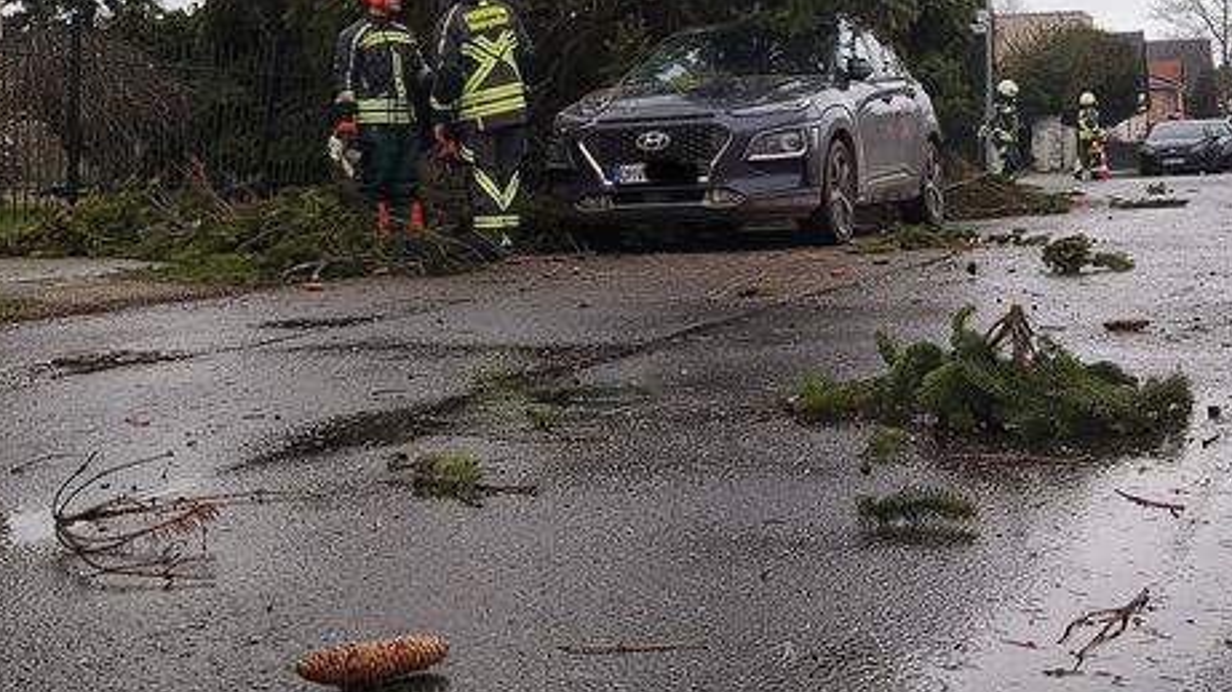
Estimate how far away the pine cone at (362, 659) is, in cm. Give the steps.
Edges: (296, 674), (449, 652)
Actual size ~ 25.6 cm
Apparent size = sqrt((449 - 296)**2 + (674 - 652)**2) = 155 px
Focal length ~ 1660 px
Depth = focal length * actual size / apparent size = 1660 * 25.6 / 155 = 274.2 cm
